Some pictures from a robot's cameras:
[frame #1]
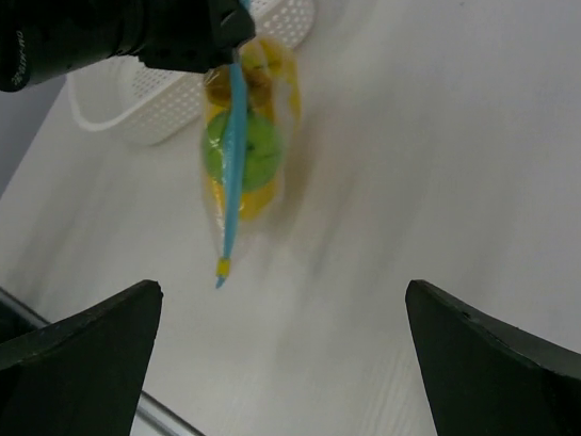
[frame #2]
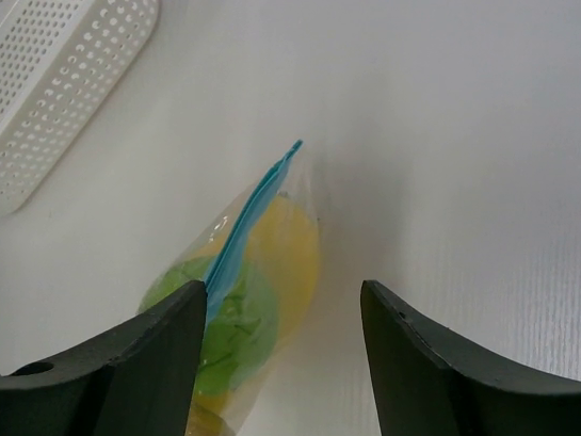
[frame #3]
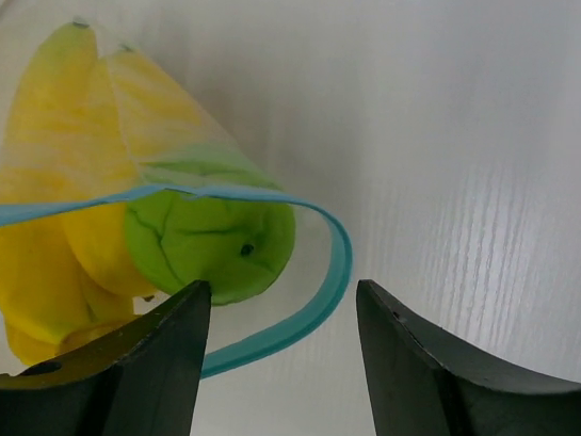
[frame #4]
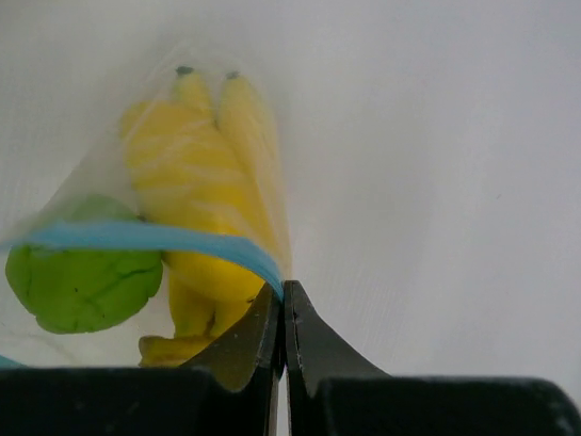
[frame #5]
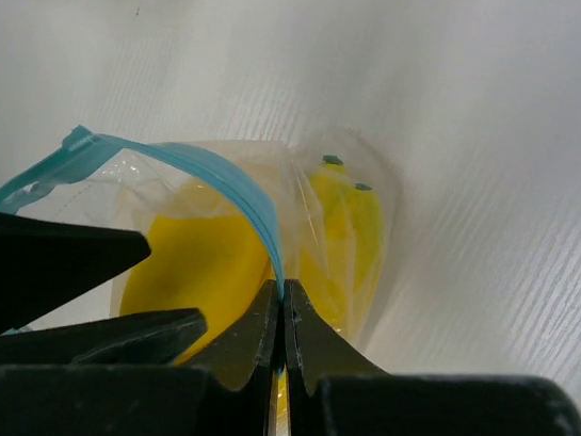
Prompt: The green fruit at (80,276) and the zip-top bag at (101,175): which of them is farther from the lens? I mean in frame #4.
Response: The zip-top bag.

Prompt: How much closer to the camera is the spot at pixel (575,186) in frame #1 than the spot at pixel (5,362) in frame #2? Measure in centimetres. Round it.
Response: 9cm.

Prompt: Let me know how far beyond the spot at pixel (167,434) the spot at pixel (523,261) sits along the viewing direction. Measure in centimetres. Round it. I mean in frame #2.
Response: Approximately 16cm.

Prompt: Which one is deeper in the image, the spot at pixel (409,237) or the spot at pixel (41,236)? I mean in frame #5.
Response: The spot at pixel (409,237).

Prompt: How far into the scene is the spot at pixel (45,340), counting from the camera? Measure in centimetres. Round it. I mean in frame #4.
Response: Approximately 27cm.

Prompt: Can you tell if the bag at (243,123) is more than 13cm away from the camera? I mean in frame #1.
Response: Yes.

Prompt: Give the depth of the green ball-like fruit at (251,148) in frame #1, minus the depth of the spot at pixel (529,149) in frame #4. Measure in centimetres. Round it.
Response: -7cm.

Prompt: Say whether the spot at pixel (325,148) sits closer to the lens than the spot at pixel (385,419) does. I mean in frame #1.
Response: No.

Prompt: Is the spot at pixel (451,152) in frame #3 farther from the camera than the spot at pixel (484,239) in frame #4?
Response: No.

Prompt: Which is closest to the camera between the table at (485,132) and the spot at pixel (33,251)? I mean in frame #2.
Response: The table at (485,132).

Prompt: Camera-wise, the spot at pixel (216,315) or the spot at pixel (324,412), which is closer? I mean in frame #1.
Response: The spot at pixel (324,412).

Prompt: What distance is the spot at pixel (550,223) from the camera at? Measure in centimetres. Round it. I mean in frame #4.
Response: Approximately 43cm.

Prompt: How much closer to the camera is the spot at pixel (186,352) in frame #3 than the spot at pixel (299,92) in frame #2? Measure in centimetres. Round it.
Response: 23cm.

